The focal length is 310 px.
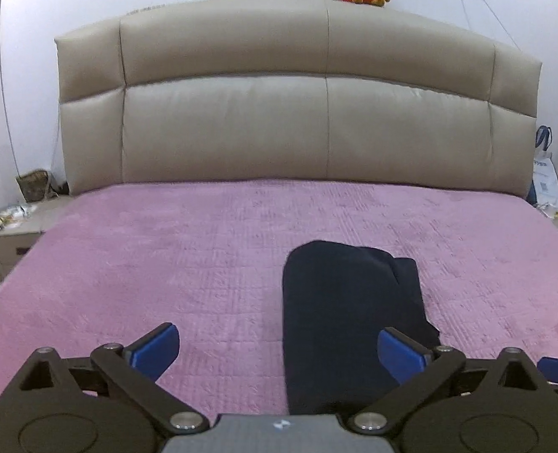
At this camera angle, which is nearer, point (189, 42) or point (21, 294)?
point (21, 294)

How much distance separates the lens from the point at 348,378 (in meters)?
0.333

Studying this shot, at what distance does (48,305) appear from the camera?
503 millimetres

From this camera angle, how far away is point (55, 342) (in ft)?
1.409

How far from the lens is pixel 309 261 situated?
0.512 metres

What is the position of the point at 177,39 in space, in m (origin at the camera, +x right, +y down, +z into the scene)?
(-0.304, -0.578, 0.808)

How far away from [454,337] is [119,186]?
102.3 cm

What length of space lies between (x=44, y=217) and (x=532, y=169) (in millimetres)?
1965

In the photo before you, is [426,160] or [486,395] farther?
[426,160]

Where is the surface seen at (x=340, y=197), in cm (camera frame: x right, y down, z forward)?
(17.8, -8.7, 91.2)

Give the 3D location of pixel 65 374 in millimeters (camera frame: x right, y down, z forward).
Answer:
(-62, 41, 68)

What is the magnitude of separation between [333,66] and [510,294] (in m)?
0.800

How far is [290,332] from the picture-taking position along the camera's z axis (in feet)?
1.342

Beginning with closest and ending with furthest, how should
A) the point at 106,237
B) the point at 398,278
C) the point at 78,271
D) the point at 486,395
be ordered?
the point at 486,395 < the point at 398,278 < the point at 78,271 < the point at 106,237

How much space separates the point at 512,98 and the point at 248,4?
1013 mm

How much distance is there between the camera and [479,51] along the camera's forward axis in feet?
2.765

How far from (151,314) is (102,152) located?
66.7 centimetres

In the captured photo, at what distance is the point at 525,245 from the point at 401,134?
0.524 metres

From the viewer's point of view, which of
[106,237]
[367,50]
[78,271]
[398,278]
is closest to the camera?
[398,278]

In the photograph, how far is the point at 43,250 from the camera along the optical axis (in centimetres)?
66.8

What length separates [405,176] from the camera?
0.990 m

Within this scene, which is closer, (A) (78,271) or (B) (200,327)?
(B) (200,327)

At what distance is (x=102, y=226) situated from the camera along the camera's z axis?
0.766 metres
